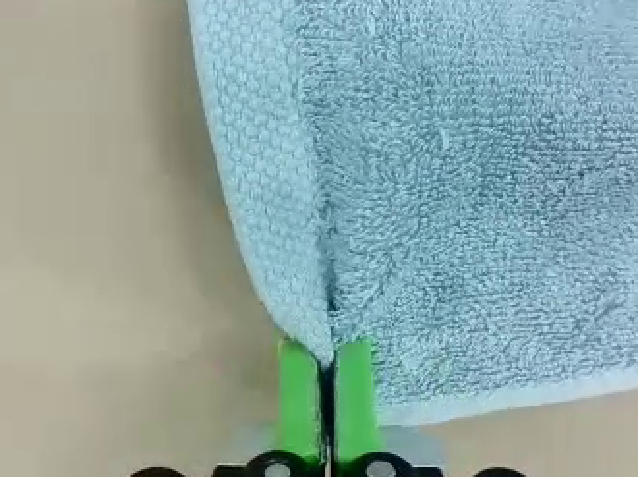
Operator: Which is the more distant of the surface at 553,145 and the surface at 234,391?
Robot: surface at 234,391
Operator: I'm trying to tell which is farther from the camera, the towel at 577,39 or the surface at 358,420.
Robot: towel at 577,39
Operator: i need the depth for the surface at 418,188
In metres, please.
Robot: 0.137
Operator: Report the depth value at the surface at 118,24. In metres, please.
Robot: 0.138
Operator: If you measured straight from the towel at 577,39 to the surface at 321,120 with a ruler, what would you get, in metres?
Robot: 0.060
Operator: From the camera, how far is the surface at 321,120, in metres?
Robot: 0.131
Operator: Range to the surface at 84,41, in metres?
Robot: 0.139
